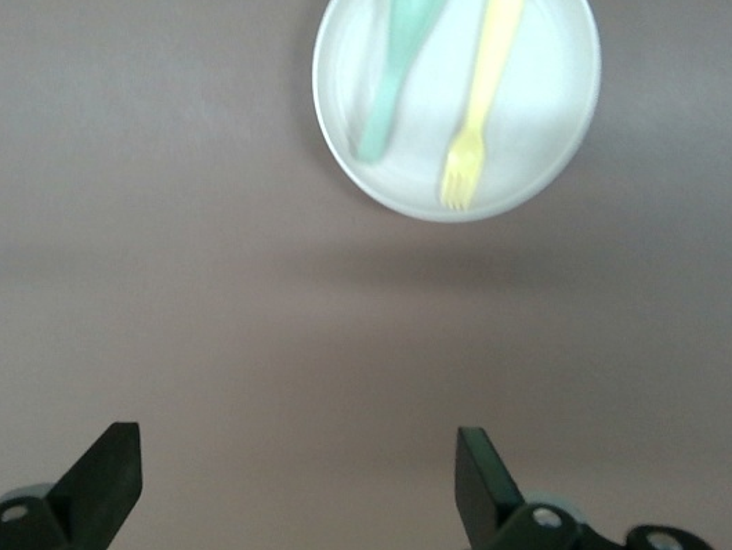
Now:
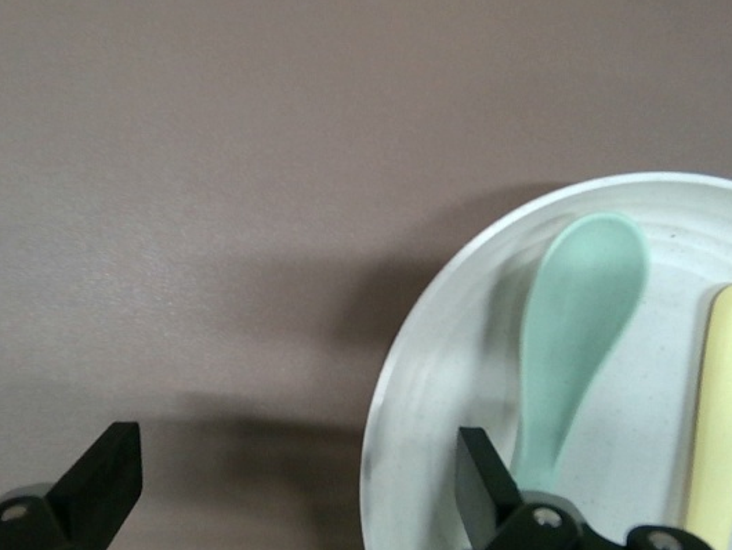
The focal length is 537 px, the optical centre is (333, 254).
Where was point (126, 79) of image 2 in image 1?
out of view
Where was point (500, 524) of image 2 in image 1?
on the gripper
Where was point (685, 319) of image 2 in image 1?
[476, 4]
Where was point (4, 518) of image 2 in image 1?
on the gripper
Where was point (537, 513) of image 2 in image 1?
on the gripper
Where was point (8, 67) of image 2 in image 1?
out of view
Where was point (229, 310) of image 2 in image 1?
[246, 13]
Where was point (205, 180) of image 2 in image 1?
out of view
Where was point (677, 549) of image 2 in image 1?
on the gripper
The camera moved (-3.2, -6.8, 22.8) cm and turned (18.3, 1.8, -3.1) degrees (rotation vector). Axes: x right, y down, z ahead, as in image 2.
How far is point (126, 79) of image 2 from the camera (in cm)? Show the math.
Match in image 1: out of view, so can't triangulate
Estimated depth ≈ 19.8 cm
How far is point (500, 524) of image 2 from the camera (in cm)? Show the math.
Match in image 1: it moves with the camera, so can't triangulate
Estimated depth ≈ 11.0 cm
